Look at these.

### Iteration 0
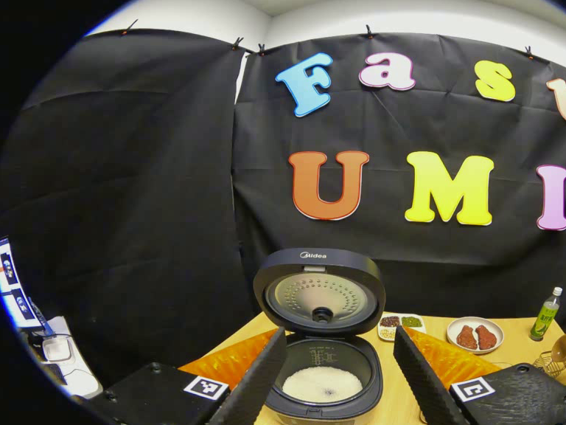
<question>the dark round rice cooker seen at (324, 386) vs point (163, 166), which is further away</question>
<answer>point (163, 166)</answer>
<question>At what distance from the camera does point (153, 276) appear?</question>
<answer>29.8 in</answer>
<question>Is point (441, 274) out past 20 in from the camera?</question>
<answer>yes</answer>
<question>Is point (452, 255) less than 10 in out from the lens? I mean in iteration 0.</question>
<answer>no</answer>

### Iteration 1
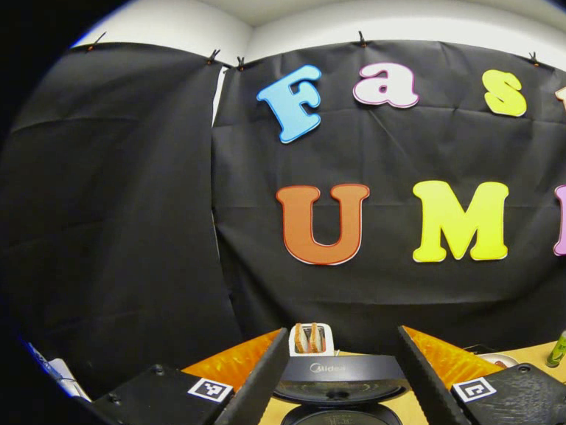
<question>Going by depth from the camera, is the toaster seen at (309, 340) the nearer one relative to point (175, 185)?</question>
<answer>yes</answer>
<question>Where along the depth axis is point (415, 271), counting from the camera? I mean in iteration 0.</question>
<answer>27.7 in</answer>

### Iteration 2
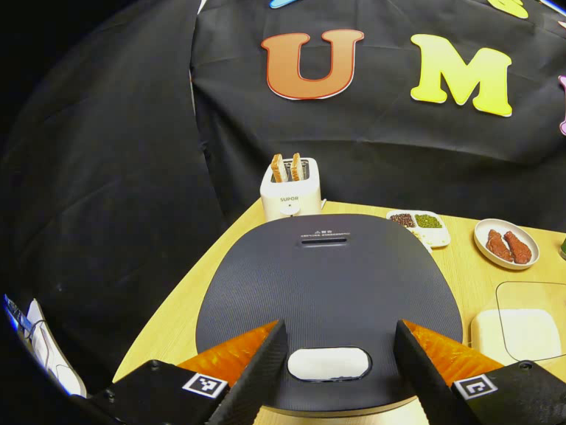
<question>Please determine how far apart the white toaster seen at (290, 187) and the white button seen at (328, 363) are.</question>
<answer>13.6 in</answer>
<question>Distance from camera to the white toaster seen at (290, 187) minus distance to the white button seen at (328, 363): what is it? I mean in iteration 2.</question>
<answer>12.1 in</answer>
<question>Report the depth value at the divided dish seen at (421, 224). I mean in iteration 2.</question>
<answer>19.3 in</answer>
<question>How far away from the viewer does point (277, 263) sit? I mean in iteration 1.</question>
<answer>31.5 in</answer>
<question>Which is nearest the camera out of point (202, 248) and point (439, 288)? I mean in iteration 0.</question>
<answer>point (439, 288)</answer>
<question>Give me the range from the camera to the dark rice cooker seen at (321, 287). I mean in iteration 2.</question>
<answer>6.8 in</answer>
